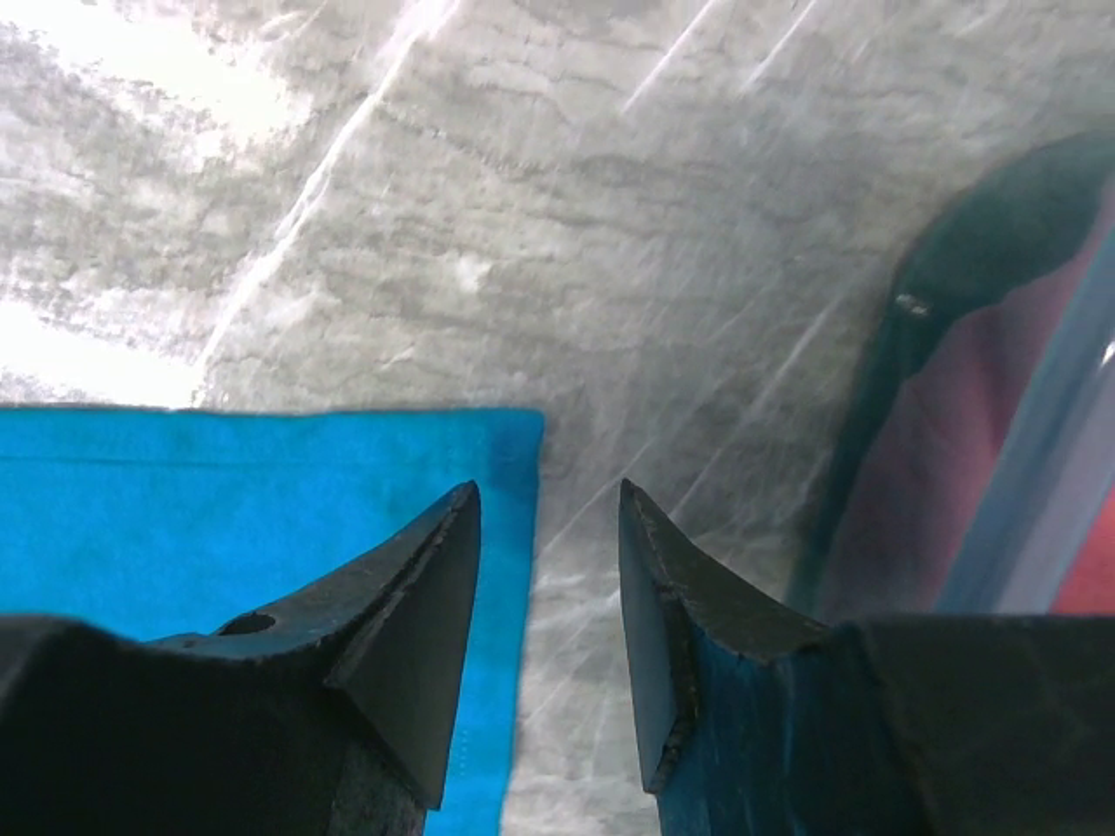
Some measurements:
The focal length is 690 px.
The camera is 0.153 m above the table.
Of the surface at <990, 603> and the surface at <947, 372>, the surface at <947, 372> is lower.
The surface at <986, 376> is 0.044 m above the table.
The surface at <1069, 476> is 0.084 m above the table.
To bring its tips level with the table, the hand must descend 0.022 m.
